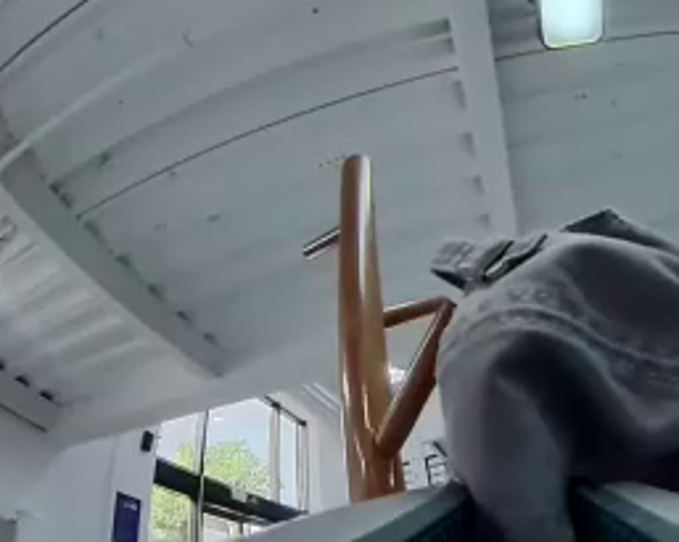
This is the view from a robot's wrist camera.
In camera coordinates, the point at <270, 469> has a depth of 6.496 m.
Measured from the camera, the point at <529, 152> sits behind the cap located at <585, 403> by 1.567 m.
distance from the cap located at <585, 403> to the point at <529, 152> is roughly 1.850 m
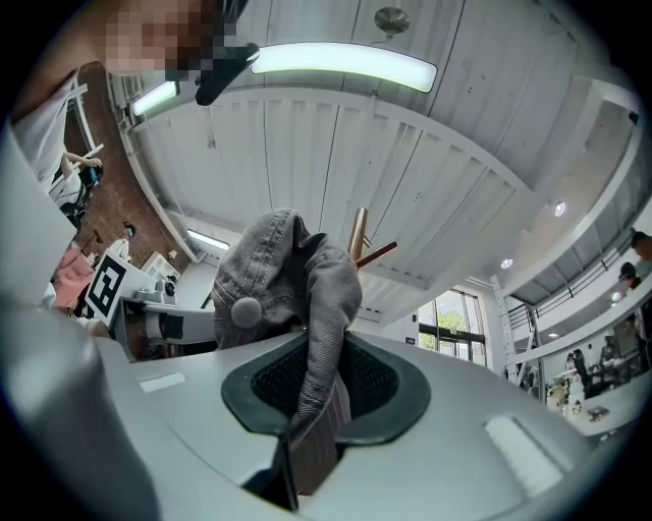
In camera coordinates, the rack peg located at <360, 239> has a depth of 0.320 m.
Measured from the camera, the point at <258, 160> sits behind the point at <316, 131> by 0.349 m.
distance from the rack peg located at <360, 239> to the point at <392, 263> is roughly 2.145 m
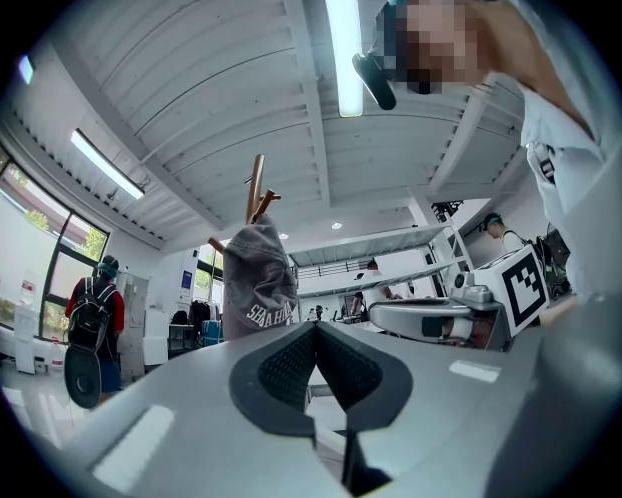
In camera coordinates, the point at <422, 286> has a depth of 3.634 m.
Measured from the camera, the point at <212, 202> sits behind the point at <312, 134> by 0.787 m.
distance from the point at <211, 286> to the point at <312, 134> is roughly 5.415 m
